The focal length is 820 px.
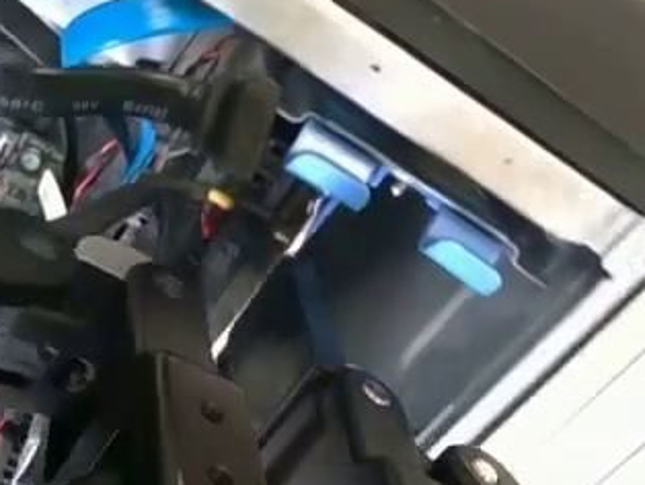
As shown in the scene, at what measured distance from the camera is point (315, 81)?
0.487ft

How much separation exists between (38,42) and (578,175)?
0.376 feet

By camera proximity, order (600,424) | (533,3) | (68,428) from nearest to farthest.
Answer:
(68,428) < (533,3) < (600,424)

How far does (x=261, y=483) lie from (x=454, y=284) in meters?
0.126

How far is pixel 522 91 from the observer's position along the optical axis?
0.450 ft

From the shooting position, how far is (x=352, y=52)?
0.432 ft

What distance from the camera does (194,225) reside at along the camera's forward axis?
0.500 feet

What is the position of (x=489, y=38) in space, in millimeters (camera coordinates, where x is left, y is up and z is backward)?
(-25, 31, -132)

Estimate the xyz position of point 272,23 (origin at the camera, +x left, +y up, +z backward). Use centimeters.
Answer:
(0.8, 3.4, -12.9)

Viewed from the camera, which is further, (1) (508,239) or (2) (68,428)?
(1) (508,239)

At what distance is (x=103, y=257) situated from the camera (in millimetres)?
118

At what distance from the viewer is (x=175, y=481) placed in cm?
7.8

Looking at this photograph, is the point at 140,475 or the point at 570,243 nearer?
the point at 140,475

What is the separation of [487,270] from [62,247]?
8.2 centimetres

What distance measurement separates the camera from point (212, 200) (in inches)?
6.18

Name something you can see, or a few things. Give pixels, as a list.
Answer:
- black disk wire (235, 126)

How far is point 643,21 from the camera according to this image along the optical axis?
13.6cm

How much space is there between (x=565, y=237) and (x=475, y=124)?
0.090 feet
